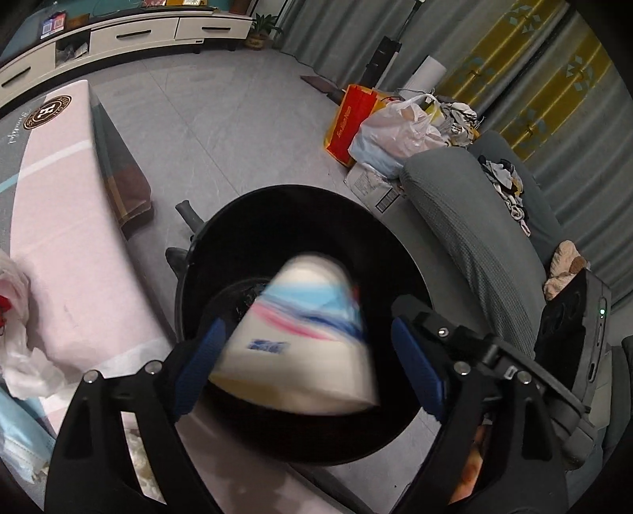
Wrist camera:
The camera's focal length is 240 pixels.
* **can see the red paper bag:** Yep
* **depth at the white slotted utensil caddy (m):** Not visible
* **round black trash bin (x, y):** (396, 245)
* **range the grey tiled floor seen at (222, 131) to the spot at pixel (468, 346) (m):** 1.024
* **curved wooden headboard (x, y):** No curved wooden headboard in this image
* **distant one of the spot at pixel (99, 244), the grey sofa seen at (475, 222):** grey sofa seen at (475, 222)
